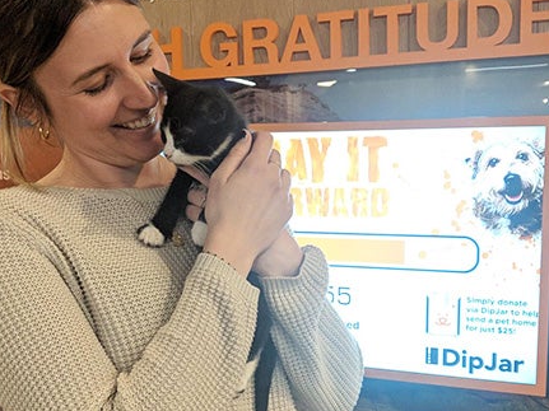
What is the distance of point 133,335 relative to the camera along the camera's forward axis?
641mm

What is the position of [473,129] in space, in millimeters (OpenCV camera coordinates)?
(387, -149, 1107)

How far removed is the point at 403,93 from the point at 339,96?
5.2 inches

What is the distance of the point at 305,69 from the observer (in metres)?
1.22

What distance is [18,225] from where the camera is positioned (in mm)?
633

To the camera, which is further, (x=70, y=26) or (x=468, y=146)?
(x=468, y=146)

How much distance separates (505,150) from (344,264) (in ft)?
1.28

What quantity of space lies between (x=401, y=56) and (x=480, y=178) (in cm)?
29

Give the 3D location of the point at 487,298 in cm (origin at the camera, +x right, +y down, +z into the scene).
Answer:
(42, 18, 111)

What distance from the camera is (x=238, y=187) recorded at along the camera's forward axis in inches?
26.2

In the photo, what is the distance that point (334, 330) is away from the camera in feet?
2.51

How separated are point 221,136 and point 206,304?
24 centimetres

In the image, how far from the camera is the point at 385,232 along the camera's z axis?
117 centimetres

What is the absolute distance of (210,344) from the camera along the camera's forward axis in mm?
581

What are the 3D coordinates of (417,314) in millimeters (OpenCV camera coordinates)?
(293, 225, 1168)

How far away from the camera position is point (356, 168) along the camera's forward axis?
3.90 feet

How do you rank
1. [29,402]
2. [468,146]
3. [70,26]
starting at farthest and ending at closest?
[468,146] → [70,26] → [29,402]

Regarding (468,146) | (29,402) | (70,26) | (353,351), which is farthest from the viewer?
(468,146)

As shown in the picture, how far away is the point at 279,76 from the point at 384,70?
0.23m

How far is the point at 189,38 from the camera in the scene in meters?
1.32

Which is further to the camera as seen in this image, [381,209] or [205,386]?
[381,209]

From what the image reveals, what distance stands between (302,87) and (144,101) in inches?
22.9

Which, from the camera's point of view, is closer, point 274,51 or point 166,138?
point 166,138
